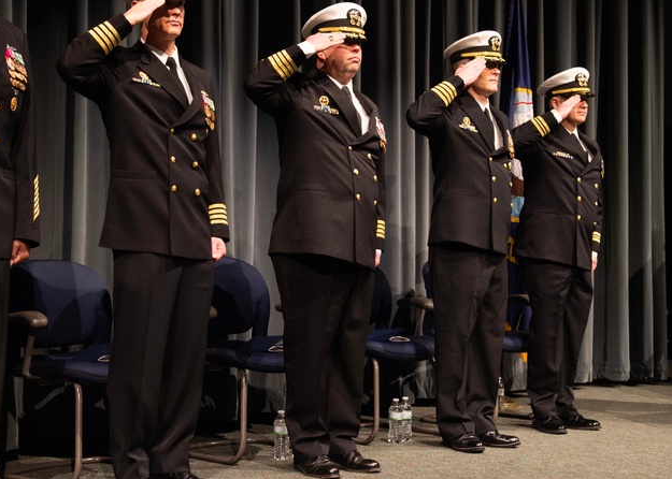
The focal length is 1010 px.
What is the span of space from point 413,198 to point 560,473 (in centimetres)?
223

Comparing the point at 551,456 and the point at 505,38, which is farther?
the point at 505,38

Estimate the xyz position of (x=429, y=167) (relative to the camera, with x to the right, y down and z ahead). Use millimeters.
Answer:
(541, -421, 5888)

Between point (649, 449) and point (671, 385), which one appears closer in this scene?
point (649, 449)

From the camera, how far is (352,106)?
388 cm

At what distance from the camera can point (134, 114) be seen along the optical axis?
3250 millimetres

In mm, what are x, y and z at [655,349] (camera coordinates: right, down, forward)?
(2164, 746, 6960)

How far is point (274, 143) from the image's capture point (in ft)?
16.9

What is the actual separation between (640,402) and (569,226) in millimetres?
1662

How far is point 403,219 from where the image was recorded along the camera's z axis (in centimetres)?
569

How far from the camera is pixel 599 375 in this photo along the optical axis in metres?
6.73

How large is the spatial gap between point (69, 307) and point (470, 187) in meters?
1.72

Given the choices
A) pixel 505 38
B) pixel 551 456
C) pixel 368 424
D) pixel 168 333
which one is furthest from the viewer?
pixel 505 38

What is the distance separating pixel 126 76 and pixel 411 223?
271 cm

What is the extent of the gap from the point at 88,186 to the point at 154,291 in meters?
1.43

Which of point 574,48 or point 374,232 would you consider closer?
point 374,232

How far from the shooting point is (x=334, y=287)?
3754 mm

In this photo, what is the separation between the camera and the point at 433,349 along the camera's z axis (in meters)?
4.66

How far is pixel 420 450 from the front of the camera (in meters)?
4.30

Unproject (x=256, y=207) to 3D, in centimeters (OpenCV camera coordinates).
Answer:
(-40, -16, 511)

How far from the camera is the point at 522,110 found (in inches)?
231

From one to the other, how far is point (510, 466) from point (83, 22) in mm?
2592

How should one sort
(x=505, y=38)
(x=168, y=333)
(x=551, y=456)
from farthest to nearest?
(x=505, y=38)
(x=551, y=456)
(x=168, y=333)
